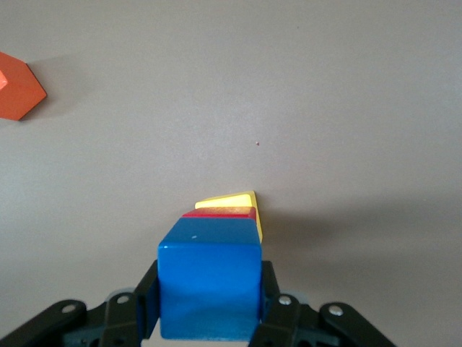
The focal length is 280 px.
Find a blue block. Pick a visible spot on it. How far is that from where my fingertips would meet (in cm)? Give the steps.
Where the fingertips would meet: pixel (214, 276), depth ~ 16.4 cm
Blue block: pixel (209, 256), depth ~ 13.0 cm
Forward = object depth - fingertip depth = 13.0 - 16.4 = -3.4 cm
Right of the fingertips ~ 0.0 cm
Down from the fingertips ~ -2.2 cm
Total distance = sqrt(forward**2 + right**2 + down**2) = sqrt((-3.4)**2 + 0.0**2 + (-2.2)**2) = 4.0 cm
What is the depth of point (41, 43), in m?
0.32
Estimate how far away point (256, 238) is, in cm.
13.9
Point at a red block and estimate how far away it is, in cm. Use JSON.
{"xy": [22, 92], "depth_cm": 28.5}
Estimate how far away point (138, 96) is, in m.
0.30
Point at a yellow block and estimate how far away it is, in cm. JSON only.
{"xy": [242, 199], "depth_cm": 26.7}
